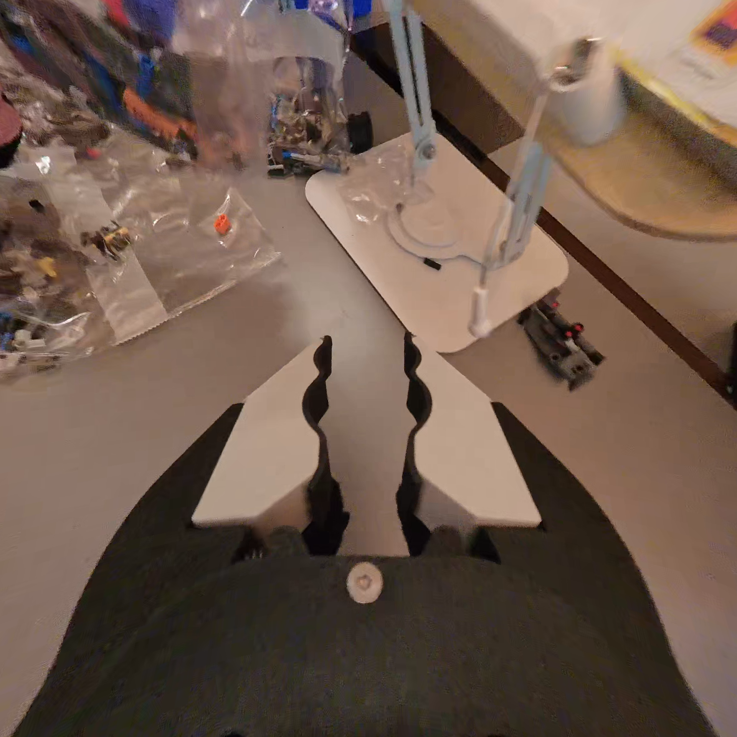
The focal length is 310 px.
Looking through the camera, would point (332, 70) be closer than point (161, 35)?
No

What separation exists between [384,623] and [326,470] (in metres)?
0.038

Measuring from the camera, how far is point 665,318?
27.0 centimetres

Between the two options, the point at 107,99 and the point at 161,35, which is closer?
the point at 161,35

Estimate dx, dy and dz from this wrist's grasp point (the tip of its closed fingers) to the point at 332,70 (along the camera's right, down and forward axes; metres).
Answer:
(-0.034, -0.261, 0.134)

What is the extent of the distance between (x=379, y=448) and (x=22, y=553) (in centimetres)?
23.2

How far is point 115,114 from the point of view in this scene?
181mm

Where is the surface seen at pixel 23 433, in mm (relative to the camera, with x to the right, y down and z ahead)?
(-242, 46, 217)

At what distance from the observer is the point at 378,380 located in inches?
9.50

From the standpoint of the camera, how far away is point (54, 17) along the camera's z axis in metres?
0.143

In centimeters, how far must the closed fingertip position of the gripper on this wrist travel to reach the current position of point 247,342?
13.6

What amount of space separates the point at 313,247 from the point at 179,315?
12.8 centimetres

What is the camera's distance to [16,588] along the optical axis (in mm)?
186

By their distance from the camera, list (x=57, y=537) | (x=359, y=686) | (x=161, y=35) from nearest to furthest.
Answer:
1. (x=359, y=686)
2. (x=161, y=35)
3. (x=57, y=537)

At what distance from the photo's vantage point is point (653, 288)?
281 millimetres

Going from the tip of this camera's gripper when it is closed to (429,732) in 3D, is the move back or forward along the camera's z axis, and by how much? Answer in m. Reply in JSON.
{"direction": "back", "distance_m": 0.116}

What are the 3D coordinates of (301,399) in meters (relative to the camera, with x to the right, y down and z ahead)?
(-0.020, 0.009, 0.093)

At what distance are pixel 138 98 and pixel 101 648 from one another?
9.15 inches

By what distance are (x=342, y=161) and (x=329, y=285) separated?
0.428 feet

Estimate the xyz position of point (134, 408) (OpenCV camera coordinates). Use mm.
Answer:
(-171, 29, 226)

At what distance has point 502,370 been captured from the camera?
0.813 ft

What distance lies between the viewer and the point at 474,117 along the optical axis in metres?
0.350

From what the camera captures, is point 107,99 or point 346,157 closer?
point 107,99

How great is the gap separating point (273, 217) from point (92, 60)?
0.147m

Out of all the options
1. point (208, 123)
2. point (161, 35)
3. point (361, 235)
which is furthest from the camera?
point (361, 235)

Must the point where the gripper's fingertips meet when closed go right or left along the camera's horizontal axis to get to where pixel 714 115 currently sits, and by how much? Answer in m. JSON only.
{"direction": "right", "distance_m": 0.088}

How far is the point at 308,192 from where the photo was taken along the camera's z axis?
30.0 cm
